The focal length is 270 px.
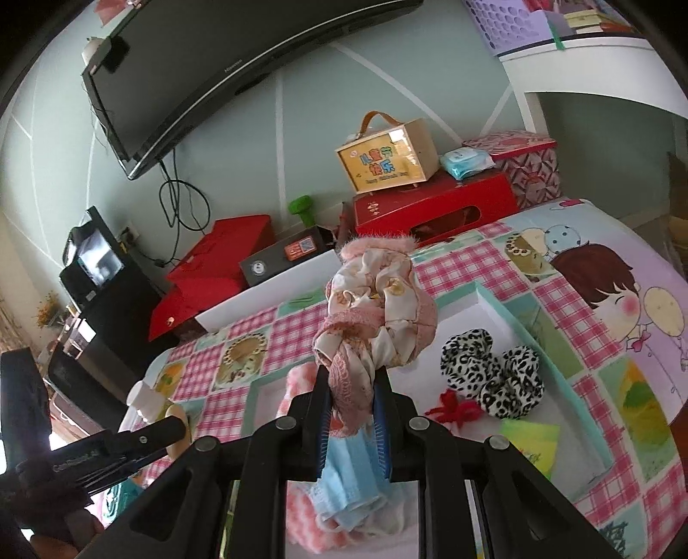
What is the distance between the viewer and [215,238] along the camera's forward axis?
2.170ft

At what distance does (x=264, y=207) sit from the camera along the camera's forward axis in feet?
2.406

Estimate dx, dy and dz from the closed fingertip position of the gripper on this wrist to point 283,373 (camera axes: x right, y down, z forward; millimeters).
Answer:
(-78, 47, 171)

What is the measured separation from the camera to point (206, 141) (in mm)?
596

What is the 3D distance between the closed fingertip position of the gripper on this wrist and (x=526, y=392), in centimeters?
13.4

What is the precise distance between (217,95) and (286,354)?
576 mm

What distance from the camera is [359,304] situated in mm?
120

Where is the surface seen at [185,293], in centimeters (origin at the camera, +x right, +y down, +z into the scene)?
(-40.7, -2.6, 57.0)

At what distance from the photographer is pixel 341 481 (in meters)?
0.148

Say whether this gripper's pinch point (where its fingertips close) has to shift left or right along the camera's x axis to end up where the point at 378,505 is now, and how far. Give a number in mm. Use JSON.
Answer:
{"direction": "right", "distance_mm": 20}

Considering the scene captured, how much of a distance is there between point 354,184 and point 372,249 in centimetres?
54.5

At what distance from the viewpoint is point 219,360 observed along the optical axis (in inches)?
17.33

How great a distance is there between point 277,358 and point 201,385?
0.604 feet

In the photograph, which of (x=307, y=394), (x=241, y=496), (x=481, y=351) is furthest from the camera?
(x=481, y=351)

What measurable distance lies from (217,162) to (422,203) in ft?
2.003

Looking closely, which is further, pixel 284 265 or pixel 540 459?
pixel 284 265

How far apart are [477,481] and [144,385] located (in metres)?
0.439

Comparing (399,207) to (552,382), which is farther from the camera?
(399,207)

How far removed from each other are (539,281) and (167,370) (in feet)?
2.394

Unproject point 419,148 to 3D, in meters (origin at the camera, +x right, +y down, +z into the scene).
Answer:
(0.148, -0.321, 0.468)

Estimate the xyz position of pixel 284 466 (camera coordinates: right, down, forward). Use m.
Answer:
(-0.018, 0.045, 0.062)

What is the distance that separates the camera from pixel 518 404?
15.7 centimetres

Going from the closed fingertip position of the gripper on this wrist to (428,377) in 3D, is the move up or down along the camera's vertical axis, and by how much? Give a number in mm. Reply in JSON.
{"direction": "down", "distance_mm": 34}

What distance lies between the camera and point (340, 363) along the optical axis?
0.354 ft

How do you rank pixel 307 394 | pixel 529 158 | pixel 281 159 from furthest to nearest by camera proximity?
pixel 281 159 > pixel 529 158 > pixel 307 394

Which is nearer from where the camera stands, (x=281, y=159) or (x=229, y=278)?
(x=229, y=278)

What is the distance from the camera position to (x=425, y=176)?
49.2 cm
